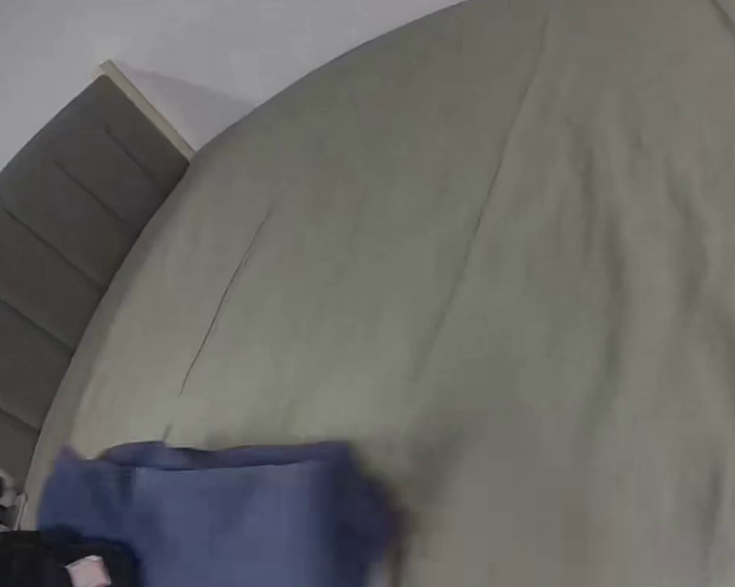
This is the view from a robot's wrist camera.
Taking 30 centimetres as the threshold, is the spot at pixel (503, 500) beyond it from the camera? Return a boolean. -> False
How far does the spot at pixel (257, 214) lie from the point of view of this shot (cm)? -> 54 centimetres.
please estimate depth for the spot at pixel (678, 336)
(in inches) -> 7 inches.
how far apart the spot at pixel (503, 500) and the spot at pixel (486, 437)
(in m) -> 0.03 metres.
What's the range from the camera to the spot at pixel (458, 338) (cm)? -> 24 centimetres.
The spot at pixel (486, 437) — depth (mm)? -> 195 millimetres.
